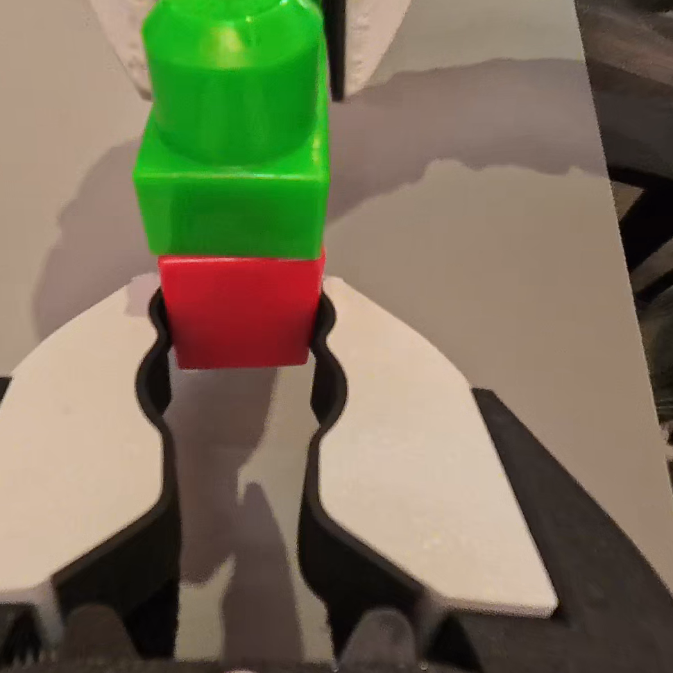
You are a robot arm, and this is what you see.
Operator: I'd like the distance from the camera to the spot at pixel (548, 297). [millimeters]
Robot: around 311 mm
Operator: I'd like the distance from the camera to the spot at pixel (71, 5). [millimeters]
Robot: around 295 mm
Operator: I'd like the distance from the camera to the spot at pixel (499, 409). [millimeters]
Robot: around 95 mm
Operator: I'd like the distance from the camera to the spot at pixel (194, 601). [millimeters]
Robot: around 186 mm
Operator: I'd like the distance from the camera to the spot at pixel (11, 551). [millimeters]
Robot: around 61 mm
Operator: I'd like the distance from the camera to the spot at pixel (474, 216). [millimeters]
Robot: around 322 mm
